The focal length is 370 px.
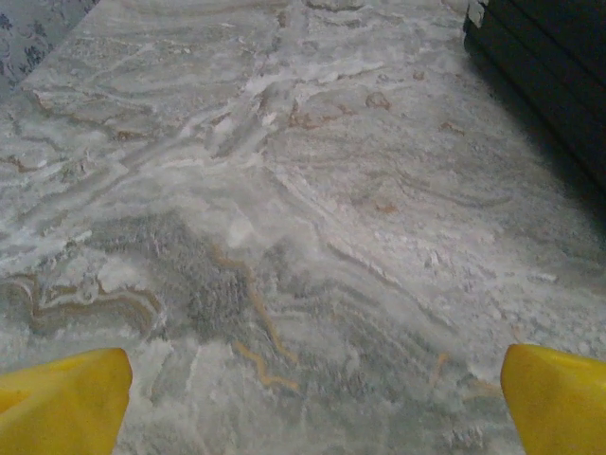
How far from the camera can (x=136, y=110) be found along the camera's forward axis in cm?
21.5

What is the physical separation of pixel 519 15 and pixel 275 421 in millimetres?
197

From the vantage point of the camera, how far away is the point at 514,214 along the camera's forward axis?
15.8 centimetres

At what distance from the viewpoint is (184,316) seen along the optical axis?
145 millimetres

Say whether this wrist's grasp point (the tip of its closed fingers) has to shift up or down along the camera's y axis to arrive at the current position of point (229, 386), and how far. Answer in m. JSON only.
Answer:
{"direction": "down", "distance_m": 0.020}

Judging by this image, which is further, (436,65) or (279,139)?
(436,65)

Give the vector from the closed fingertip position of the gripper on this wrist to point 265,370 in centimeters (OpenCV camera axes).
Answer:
(-1.6, 1.5, 3.8)

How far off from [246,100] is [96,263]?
11.5 cm

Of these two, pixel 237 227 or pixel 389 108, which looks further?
pixel 389 108

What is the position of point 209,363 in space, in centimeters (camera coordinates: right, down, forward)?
(-3.5, 4.9, 13.4)

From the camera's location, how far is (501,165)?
0.173 m

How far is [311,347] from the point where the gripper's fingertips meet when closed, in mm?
42

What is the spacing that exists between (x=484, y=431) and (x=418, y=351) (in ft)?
0.099

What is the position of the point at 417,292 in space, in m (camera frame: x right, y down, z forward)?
(0.042, 0.025, 0.143)

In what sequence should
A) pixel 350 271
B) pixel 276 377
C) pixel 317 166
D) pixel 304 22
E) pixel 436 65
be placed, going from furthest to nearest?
1. pixel 304 22
2. pixel 436 65
3. pixel 317 166
4. pixel 350 271
5. pixel 276 377

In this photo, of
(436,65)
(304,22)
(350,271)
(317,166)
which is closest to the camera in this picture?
(350,271)

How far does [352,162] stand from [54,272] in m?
0.144

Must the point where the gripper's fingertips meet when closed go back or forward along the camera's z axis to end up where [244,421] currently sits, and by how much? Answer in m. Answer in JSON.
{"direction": "forward", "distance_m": 0.029}

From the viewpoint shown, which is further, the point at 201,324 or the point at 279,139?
the point at 279,139

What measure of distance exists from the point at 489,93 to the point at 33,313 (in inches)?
9.66

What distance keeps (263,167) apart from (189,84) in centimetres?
8.3

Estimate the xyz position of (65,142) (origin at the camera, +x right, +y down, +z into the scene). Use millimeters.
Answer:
(-136, -48, 207)

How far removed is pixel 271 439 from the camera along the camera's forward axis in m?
0.118

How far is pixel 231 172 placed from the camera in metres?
0.184

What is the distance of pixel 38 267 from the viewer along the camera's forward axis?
16.3cm

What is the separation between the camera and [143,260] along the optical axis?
0.161 m

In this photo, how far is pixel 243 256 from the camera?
0.158m
